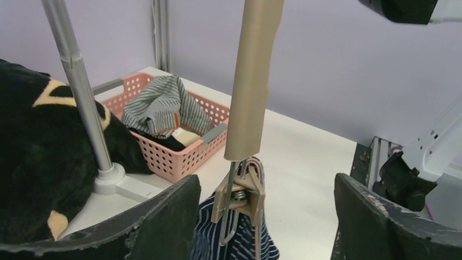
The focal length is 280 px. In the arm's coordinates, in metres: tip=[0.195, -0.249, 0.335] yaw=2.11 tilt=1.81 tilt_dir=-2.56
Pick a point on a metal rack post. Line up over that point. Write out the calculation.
Metal rack post: at (74, 78)
Where the gripper would land: (263, 193)
Offset right in the picture ≈ -0.247 m
Offset up in the picture ≈ 0.243 m
Picture right, in the arm's axes = (cos(yaw), sin(yaw)) = (cos(2.11), sin(2.11)) = (-0.513, 0.858)
Picture up, in the arm's axes = (-sin(yaw), cos(yaw)) = (-0.858, -0.513)
Move = offset right × picture right + offset up × picture up = -0.247 × (-0.513, 0.858) + 0.243 × (-0.858, -0.513) = (-0.082, -0.337) m
New position = tip + move = (0.195, -0.249) + (-0.082, -0.337) = (0.113, -0.586) m
Length of the move = √((-0.082)² + (-0.337)²) = 0.347 m
Already lined up (within 0.02 m)? 0.347 ≥ 0.02, so no
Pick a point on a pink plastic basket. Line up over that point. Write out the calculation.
Pink plastic basket: at (185, 158)
Where the gripper would land: (263, 193)
Offset right in the picture ≈ -0.116 m
Offset up in the picture ≈ 0.295 m
Picture right, in the arm's axes = (cos(yaw), sin(yaw)) = (cos(2.11), sin(2.11)) = (-0.513, 0.858)
Picture up, in the arm's axes = (-sin(yaw), cos(yaw)) = (-0.858, -0.513)
Move = offset right × picture right + offset up × picture up = -0.116 × (-0.513, 0.858) + 0.295 × (-0.858, -0.513) = (-0.194, -0.251) m
New position = tip + move = (0.195, -0.249) + (-0.194, -0.251) = (0.001, -0.500) m
Length of the move = √((-0.194)² + (-0.251)²) = 0.317 m
Already lined up (within 0.02 m)? 0.317 ≥ 0.02, so no
